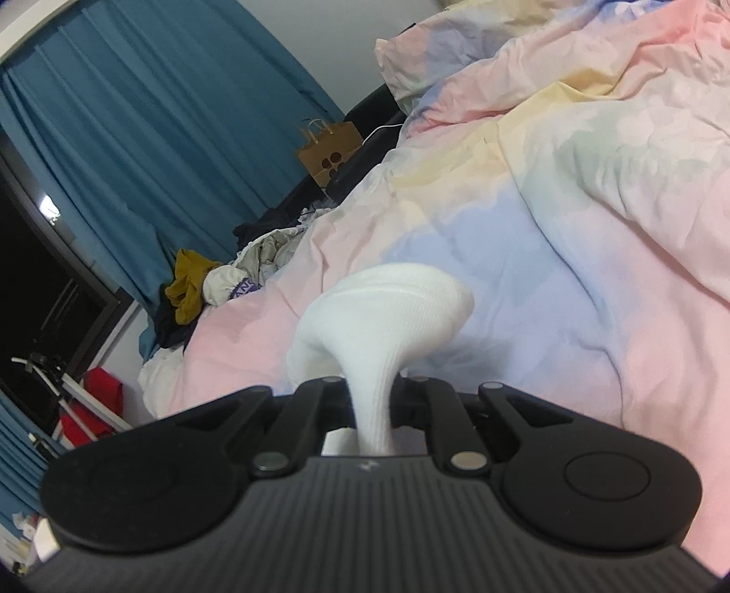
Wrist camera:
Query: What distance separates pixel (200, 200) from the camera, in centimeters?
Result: 149.2 cm
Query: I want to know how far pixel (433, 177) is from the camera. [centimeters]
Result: 46.2 cm
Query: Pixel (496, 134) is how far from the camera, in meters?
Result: 0.386 m
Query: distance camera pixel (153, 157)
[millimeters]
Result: 1339 mm
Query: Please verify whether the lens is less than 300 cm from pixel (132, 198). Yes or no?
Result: Yes
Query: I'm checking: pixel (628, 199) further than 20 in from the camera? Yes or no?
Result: No
